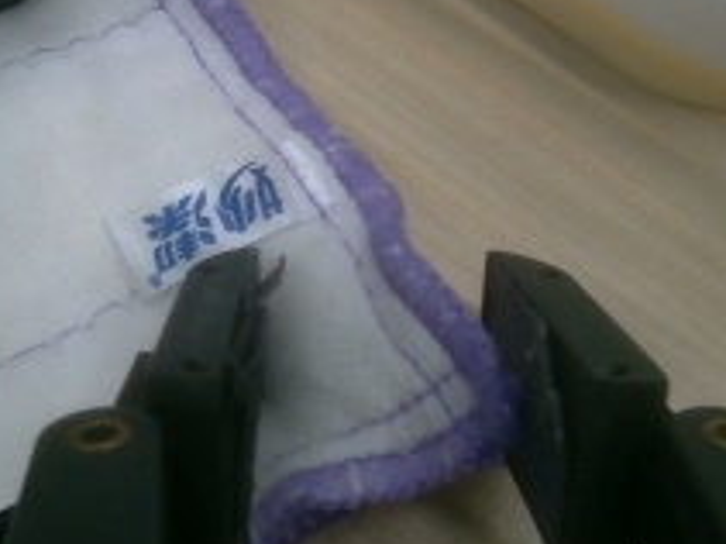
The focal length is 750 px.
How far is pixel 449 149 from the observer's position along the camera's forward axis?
12.6 centimetres

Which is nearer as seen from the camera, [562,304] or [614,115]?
[562,304]

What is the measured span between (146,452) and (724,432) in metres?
0.051

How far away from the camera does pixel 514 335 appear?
8.6 centimetres

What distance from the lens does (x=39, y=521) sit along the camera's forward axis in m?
0.055

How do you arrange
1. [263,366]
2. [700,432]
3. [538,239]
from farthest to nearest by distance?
[538,239] > [263,366] > [700,432]

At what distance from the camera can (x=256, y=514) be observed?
88 mm

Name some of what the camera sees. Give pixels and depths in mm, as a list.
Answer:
- small white label [204,218]: 98 mm

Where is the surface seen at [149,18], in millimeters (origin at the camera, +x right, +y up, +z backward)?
(-34, 40, -115)

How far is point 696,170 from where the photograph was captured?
12.7 cm

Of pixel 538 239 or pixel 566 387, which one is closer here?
pixel 566 387

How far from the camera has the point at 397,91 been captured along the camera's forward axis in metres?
0.130

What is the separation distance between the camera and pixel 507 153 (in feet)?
0.416

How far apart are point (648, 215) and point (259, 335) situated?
0.229 ft

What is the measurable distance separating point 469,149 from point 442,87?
1.3 centimetres

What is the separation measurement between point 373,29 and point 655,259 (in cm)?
6.2

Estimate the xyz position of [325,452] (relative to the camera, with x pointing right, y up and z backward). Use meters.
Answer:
(-0.005, -0.021, -0.089)

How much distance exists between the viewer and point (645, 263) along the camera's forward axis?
0.122 metres
